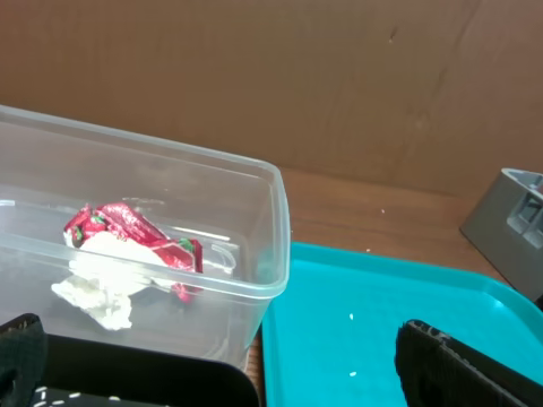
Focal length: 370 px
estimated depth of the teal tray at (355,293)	14.7 in.
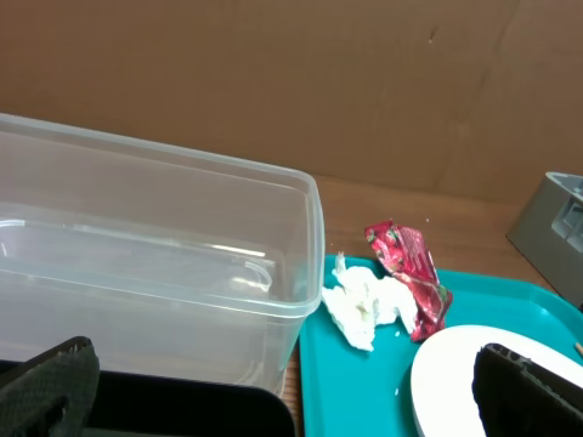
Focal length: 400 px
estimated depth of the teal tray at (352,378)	11.8 in.
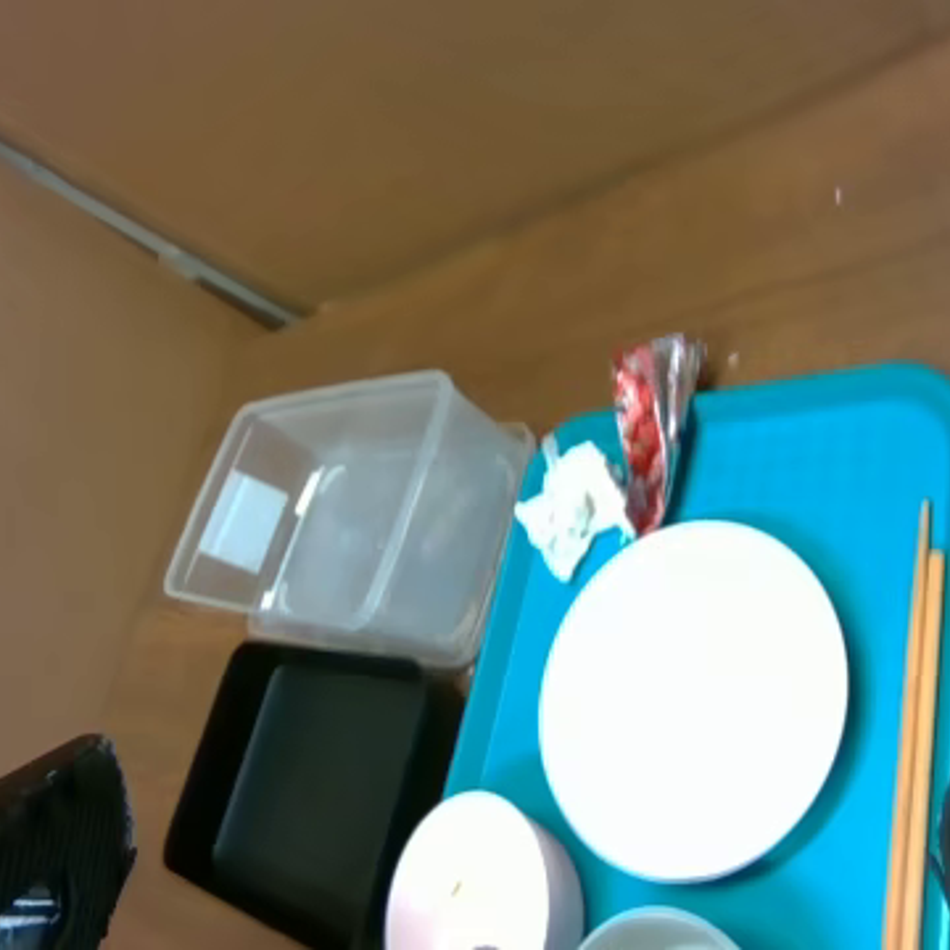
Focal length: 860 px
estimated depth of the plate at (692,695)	18.1 in.
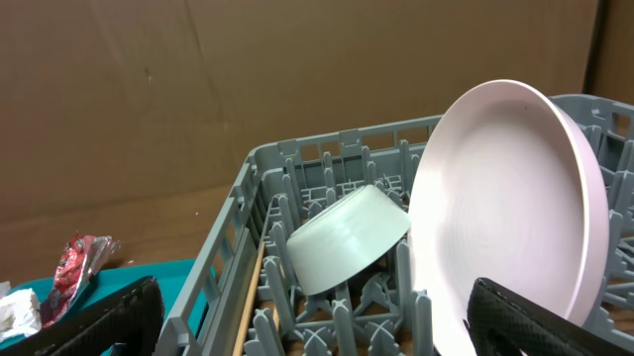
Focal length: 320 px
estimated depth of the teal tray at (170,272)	15.7 in.
